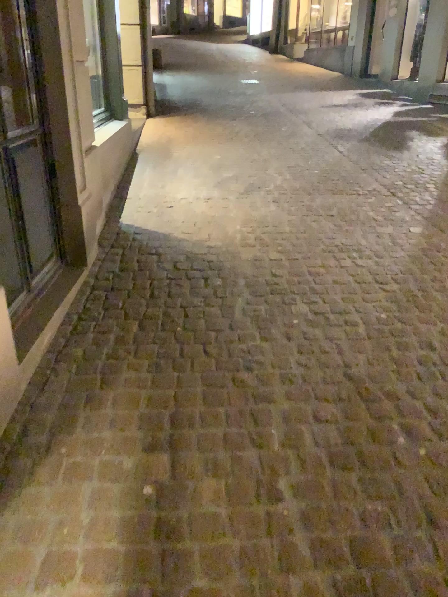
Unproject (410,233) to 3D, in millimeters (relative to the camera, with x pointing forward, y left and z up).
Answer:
(3477, -1320, 414)

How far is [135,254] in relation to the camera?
3.03m

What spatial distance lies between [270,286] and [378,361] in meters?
0.77

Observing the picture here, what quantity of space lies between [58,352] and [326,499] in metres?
1.26

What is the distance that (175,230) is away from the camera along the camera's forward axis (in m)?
3.39

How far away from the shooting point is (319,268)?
115 inches

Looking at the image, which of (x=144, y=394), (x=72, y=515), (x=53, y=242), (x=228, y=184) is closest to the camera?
(x=72, y=515)

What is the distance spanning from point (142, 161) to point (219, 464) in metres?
3.87

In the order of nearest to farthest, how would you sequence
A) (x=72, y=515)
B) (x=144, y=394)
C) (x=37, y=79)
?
(x=72, y=515) < (x=144, y=394) < (x=37, y=79)

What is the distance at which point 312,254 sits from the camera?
10.2 feet

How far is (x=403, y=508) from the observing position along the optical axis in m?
1.49

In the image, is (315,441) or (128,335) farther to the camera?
(128,335)

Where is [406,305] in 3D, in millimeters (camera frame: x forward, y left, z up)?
(2582, -956, -71)

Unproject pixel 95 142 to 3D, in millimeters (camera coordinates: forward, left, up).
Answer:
(3477, 896, 1054)

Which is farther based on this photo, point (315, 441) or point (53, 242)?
point (53, 242)

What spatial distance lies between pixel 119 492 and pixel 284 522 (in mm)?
505

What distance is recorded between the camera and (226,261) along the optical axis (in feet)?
9.80

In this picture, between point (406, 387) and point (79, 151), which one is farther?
point (79, 151)

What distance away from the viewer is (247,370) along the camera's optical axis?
2.06 meters

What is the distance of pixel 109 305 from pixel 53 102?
1.05 m

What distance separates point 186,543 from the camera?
137 cm

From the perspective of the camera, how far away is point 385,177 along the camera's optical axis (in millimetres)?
4676

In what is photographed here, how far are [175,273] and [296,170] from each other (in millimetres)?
2449
